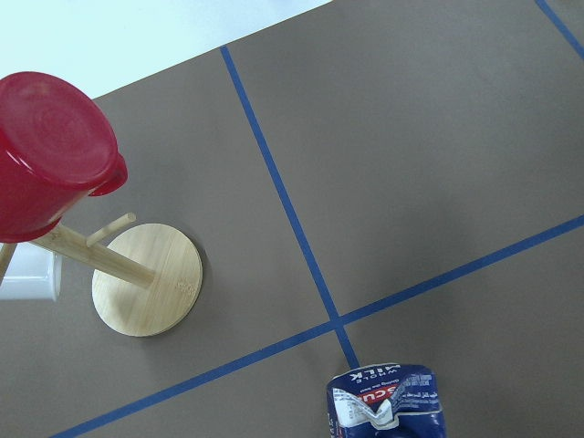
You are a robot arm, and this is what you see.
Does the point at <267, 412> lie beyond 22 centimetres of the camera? Yep.
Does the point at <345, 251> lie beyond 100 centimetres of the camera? Nope.
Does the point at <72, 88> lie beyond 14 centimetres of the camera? Yep.
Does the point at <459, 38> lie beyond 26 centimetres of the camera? Yep.
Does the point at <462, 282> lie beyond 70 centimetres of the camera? Nope.
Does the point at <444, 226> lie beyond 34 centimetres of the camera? Yep.
